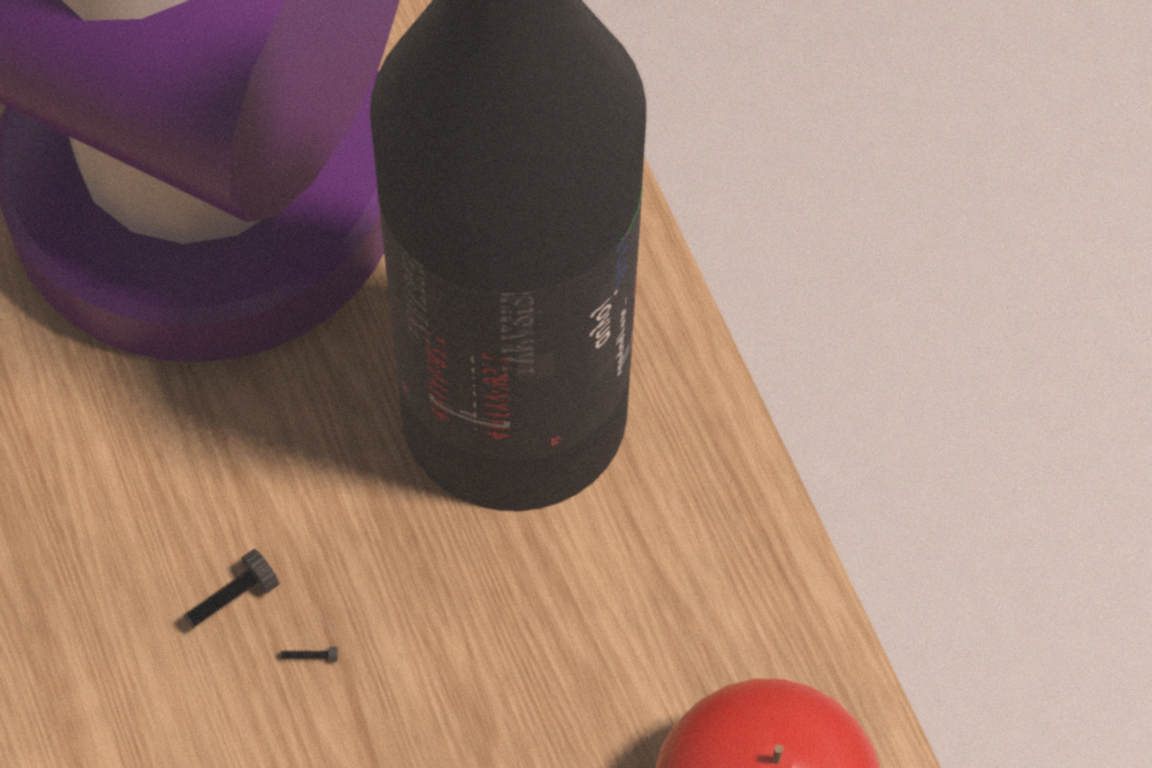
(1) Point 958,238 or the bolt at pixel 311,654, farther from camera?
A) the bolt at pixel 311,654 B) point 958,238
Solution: B) point 958,238
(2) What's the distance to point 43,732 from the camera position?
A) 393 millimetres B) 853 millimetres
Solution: B) 853 millimetres
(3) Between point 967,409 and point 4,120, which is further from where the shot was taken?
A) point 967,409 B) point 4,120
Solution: A) point 967,409
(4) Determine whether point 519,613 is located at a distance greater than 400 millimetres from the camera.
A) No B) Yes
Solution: B) Yes
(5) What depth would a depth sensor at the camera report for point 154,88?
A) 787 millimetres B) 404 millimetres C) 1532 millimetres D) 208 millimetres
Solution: A) 787 millimetres
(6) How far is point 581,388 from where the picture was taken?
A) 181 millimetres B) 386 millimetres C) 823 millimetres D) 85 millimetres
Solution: C) 823 millimetres
